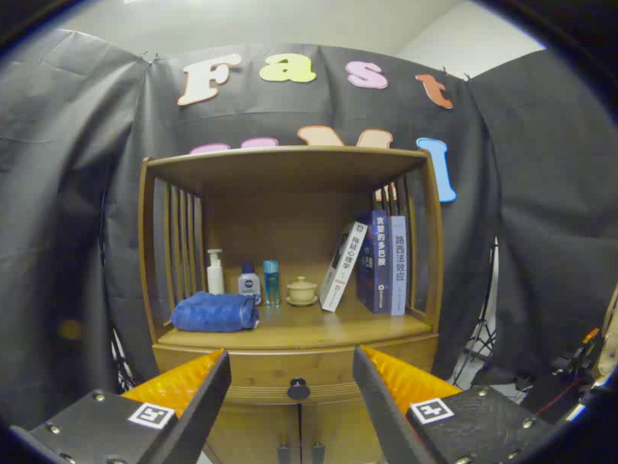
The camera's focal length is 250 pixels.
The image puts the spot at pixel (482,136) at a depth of 0.904 metres.
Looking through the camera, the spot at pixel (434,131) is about 0.898 metres away.
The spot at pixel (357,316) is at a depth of 0.537 metres.
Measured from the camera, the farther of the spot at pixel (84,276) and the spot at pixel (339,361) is the spot at pixel (84,276).
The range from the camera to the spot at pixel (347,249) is 0.593 metres.
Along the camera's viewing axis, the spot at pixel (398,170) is 0.545 metres out.
